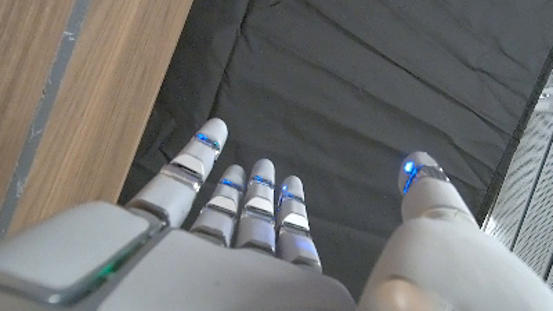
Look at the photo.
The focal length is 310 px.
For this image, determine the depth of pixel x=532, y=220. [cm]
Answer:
133.0
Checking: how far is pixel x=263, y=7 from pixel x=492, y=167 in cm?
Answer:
70.3
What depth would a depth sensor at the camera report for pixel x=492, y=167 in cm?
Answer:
77.6
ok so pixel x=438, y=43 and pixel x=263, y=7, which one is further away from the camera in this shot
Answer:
pixel x=438, y=43
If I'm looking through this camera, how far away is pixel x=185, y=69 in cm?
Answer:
59.5
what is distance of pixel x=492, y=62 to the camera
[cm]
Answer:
74.1
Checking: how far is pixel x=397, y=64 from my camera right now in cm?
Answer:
69.7
